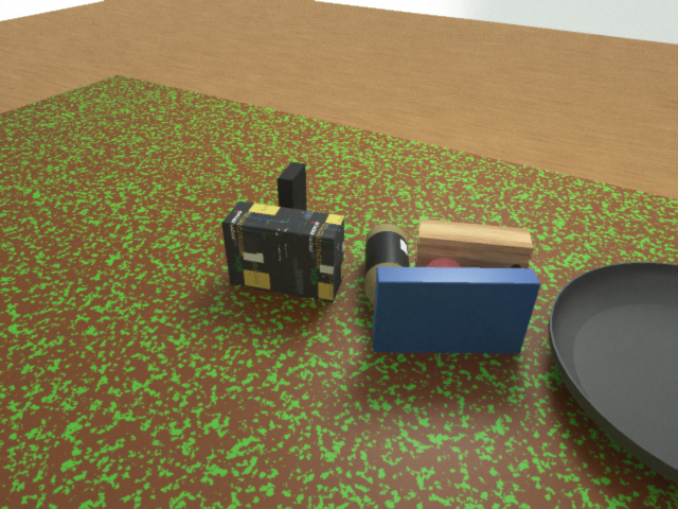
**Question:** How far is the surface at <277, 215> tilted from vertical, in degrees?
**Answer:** 90°

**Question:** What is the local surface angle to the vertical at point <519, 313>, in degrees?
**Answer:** 0°

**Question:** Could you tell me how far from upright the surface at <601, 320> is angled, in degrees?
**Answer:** 90°

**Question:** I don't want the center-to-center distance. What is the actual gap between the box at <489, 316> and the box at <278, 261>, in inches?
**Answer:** 2.4 inches

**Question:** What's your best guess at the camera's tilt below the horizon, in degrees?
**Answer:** 35°

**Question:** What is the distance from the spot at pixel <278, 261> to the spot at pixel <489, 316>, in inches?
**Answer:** 8.2 inches

